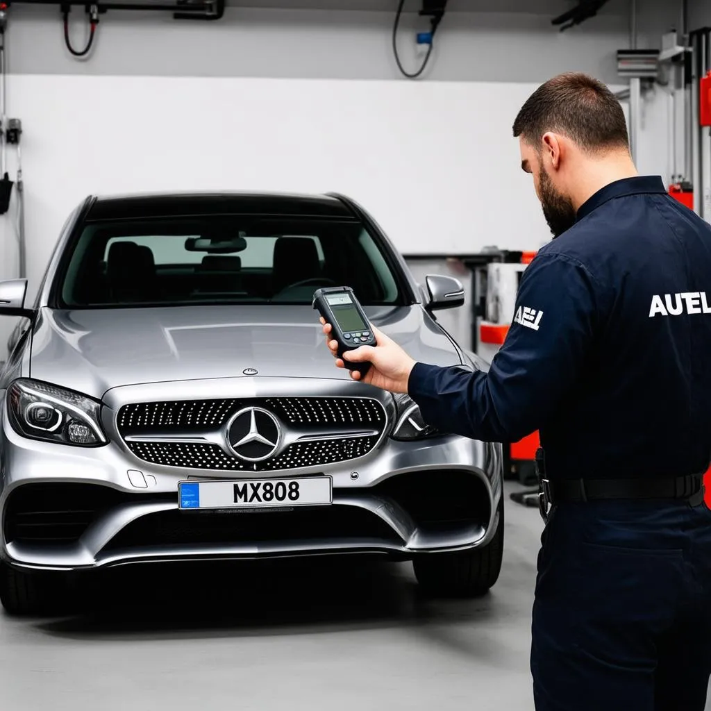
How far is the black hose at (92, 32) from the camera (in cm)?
812.5
